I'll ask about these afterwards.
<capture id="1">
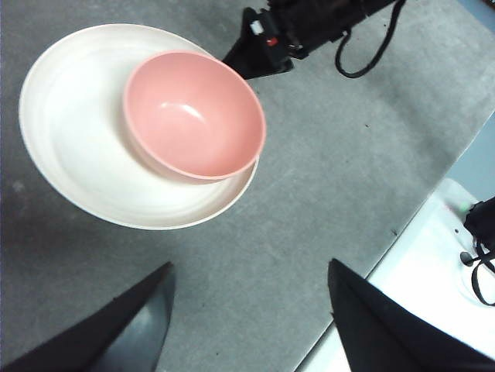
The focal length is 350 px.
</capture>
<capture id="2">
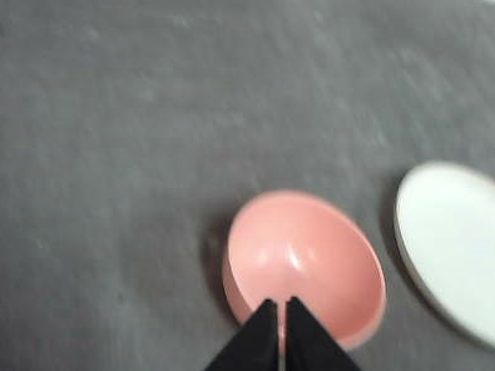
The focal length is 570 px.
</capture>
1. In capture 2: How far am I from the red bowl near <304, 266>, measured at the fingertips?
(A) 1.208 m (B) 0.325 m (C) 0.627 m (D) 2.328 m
(B) 0.325 m
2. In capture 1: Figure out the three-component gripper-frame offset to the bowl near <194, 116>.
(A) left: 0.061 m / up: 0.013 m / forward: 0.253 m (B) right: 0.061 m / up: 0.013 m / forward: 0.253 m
(A) left: 0.061 m / up: 0.013 m / forward: 0.253 m
